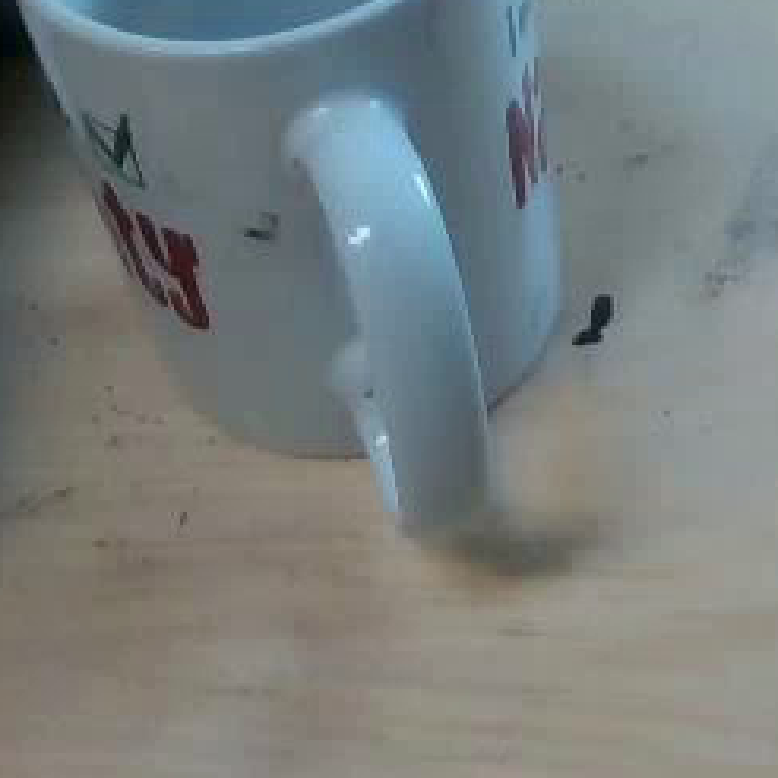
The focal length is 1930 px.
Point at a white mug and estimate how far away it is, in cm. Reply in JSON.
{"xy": [292, 42], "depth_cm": 28.3}
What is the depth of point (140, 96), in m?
0.294
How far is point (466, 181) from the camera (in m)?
0.320
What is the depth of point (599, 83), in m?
0.413
